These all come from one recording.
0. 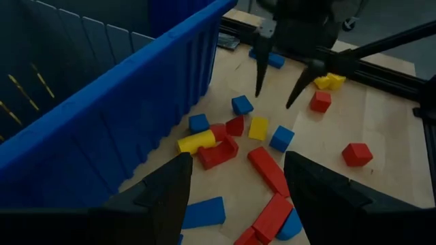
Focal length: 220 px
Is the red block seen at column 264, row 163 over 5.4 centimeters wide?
No

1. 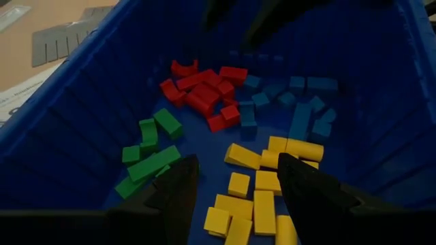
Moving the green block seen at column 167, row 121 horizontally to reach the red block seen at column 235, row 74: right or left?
Right

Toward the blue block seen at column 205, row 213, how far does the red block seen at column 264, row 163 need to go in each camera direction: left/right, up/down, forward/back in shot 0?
9.2 centimeters to the left / 5.9 centimeters down / 5.8 centimeters back

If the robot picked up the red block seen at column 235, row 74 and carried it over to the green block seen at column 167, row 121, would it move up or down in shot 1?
Down

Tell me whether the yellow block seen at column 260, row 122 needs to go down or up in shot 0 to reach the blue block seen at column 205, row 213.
Down

